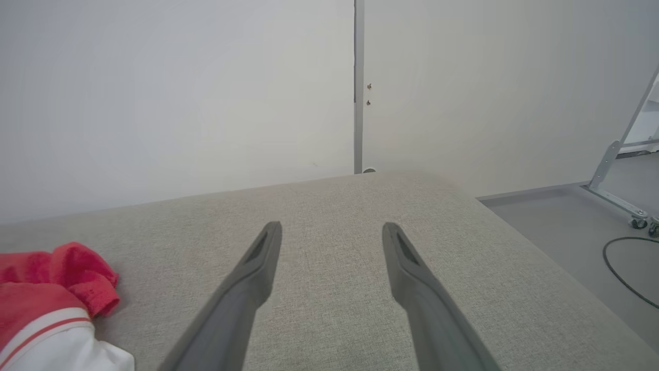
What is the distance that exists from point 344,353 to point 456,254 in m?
0.163

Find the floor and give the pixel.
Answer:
[566,226]

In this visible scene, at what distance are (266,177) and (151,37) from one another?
1.127 feet

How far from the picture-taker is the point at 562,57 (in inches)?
23.47

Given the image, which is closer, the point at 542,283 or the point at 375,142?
the point at 542,283

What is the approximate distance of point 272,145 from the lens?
0.582 metres

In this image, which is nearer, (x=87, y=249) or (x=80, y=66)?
(x=87, y=249)

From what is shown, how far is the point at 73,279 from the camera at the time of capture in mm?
216

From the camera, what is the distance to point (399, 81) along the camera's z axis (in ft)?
1.883

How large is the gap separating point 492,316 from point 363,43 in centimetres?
51.1

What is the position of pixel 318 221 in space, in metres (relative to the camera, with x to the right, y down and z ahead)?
(-0.013, 0.048, 0.332)

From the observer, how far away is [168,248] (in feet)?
0.970

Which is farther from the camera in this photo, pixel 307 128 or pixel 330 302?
pixel 307 128

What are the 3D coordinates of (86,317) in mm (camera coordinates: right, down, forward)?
(-188, 103, 189)

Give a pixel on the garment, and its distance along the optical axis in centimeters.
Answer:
(47, 289), 18.2 centimeters

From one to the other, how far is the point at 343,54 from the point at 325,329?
0.491 m

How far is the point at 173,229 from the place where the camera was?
1.074 feet

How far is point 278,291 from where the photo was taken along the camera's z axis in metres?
0.240

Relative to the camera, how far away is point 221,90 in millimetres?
503
